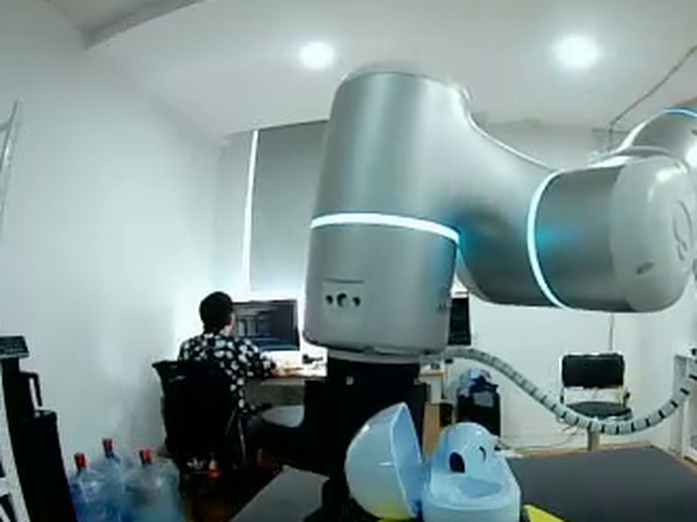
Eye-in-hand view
Question: quick q: point (x=136, y=286) farther from cam than point (x=258, y=296)? (yes/no)
Answer: no

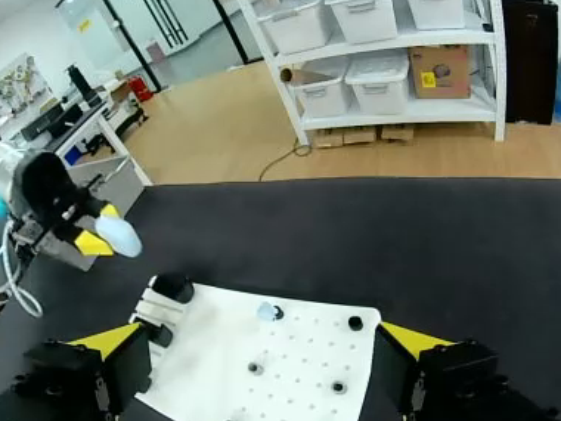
Question: quick q: point (x=263, y=99) farther from cam than point (x=313, y=40)? (yes/no)
Answer: yes

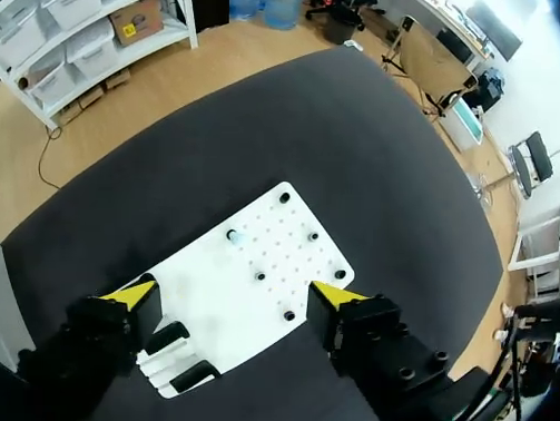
Question: quick q: point (x=153, y=78) farther from cam than point (x=225, y=392)? (yes/no)
Answer: yes

